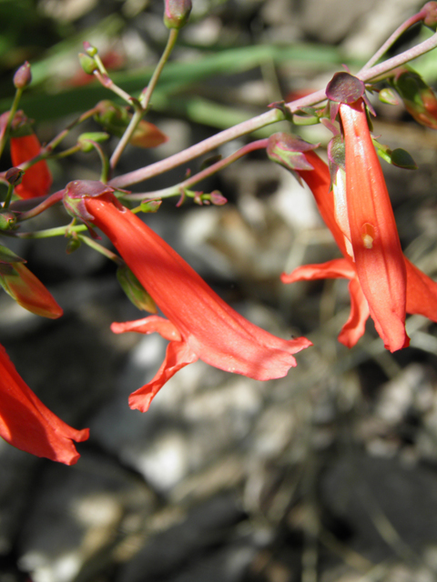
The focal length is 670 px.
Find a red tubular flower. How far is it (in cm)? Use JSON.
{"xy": [374, 230], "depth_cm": 6.3}
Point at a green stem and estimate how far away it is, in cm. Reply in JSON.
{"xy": [199, 175], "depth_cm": 6.9}
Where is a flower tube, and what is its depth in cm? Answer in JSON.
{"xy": [186, 308], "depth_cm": 6.7}
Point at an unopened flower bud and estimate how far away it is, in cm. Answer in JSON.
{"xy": [121, 122], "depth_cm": 7.8}
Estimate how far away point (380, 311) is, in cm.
6.2
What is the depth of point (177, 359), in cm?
6.8
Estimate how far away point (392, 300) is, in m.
0.06
